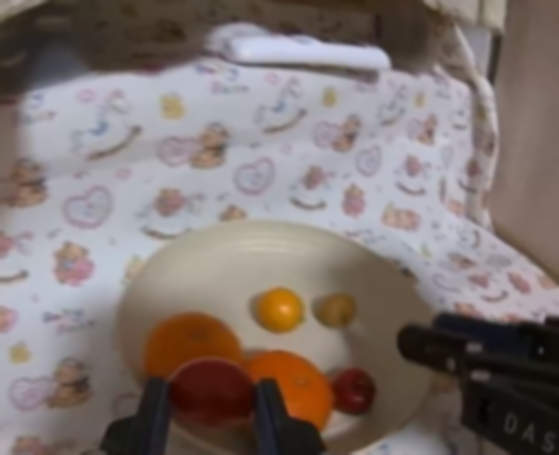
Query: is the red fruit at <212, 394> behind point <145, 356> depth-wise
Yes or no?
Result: no
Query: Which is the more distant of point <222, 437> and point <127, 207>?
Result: point <127, 207>
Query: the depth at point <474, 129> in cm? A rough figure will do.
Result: 44
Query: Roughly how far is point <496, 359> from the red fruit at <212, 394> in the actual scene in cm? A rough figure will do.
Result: 10
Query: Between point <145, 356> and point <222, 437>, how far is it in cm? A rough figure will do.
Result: 5
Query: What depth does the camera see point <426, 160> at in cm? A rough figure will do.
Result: 41
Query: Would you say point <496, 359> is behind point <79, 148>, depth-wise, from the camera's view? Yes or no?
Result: no
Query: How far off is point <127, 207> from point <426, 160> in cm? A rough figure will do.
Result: 32
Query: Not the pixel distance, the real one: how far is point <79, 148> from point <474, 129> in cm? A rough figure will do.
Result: 44
